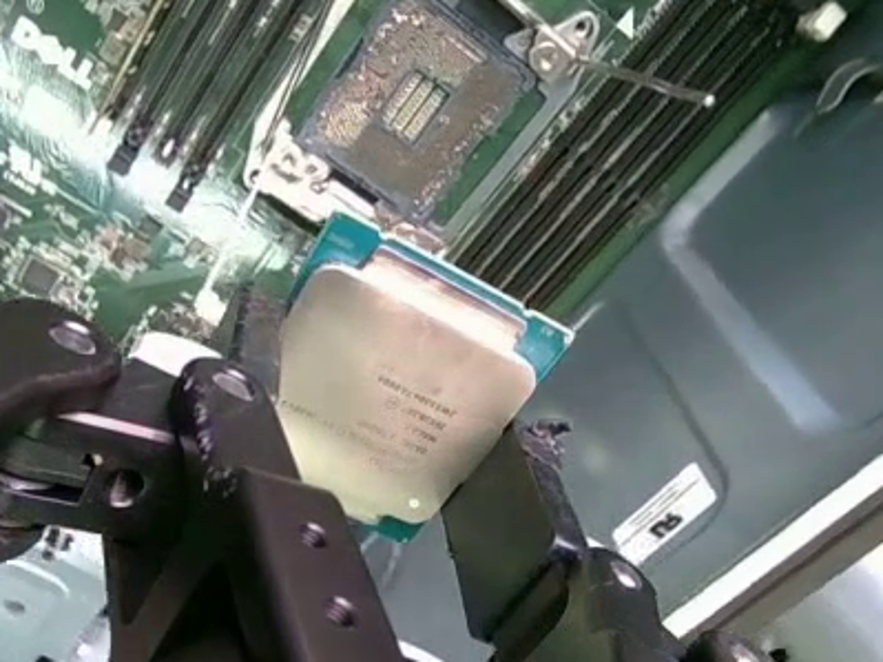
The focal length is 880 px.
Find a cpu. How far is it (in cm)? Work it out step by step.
Location: (403, 392)
Endpoints: (282, 325), (495, 442)
Size in the image = √((495 − 282)² + (442 − 325)²) = 243 px
Physical size ≈ 4.2 cm
Depth = focal length × physical size ÷ size in the image = 880 × 4.2 ÷ 243 = 15.2 cm
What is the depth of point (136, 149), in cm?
28.0
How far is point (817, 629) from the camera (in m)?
0.372
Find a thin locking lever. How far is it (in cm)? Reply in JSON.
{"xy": [647, 78], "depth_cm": 26.6}
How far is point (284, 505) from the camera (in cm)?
8.9
